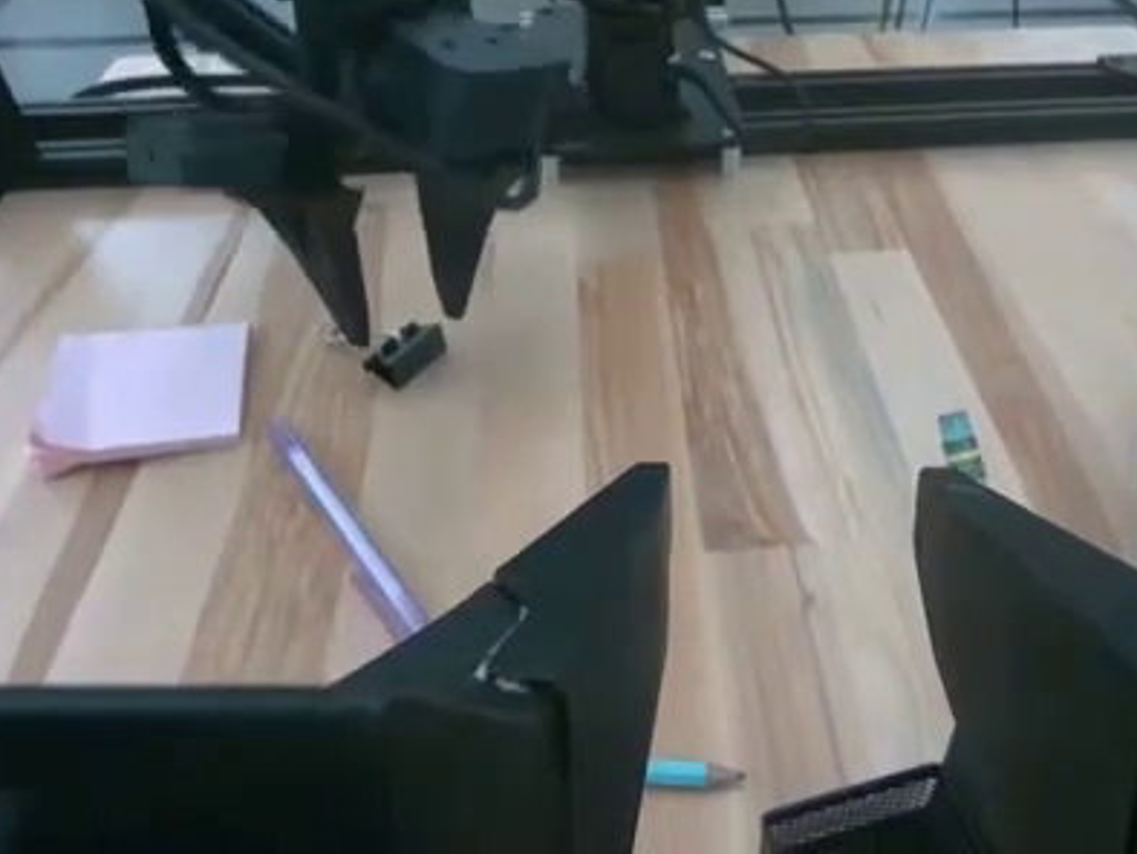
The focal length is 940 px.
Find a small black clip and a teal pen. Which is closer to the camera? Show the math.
Small black clip: pixel (411, 347), depth ≈ 41.1 cm
Teal pen: pixel (676, 771), depth ≈ 28.0 cm
Comparison: 28.0 < 41.1
Closer: teal pen
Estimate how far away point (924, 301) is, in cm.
46.4
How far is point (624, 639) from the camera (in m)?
0.077
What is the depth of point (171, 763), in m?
0.035
